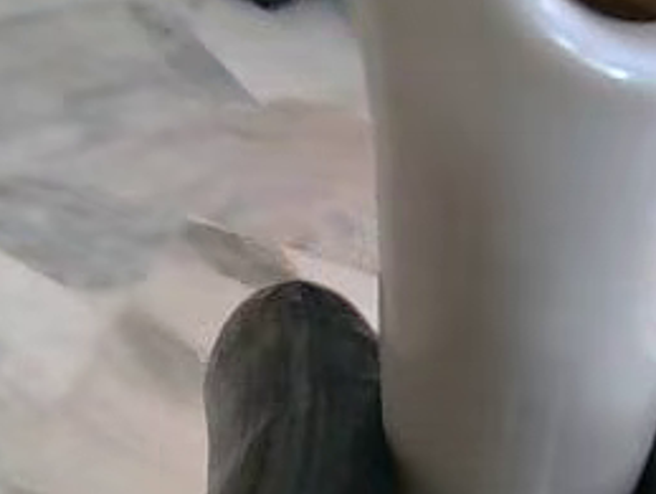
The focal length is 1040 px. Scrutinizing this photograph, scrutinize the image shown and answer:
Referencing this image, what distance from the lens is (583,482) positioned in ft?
0.234

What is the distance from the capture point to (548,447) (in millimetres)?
68

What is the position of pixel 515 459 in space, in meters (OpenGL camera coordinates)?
(0.013, -0.015, -0.069)

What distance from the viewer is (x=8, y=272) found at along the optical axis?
1.111 meters

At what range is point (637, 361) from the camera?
0.216ft

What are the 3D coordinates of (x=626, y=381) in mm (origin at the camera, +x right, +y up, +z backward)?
(20, -9, -67)

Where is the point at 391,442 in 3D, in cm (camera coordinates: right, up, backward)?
(0.5, -1.5, -7.6)

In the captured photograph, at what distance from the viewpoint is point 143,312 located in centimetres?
110.7

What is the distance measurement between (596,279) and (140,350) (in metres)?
1.031

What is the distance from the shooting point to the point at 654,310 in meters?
0.064

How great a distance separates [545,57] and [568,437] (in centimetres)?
2.7

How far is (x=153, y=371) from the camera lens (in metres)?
1.049

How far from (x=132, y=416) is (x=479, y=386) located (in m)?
0.968

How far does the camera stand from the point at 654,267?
6.2 centimetres

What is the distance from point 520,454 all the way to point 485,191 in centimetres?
2.0

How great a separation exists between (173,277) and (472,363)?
1104mm

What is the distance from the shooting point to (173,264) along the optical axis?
1170mm
